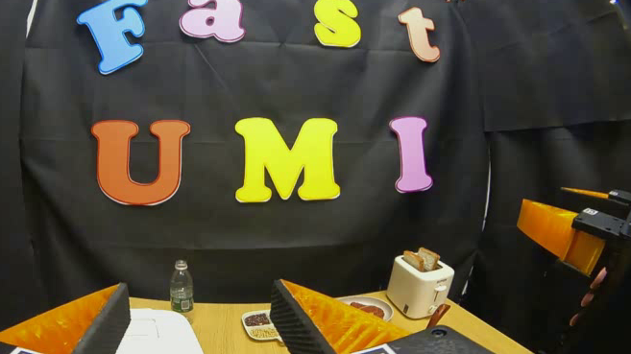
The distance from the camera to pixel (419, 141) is 41.2 inches.
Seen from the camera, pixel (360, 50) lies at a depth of 39.0 inches.
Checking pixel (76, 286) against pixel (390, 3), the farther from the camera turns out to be pixel (390, 3).
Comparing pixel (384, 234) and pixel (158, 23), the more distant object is pixel (384, 234).
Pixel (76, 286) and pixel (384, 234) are 41.5 inches apart.
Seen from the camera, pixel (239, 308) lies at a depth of 29.8 inches.
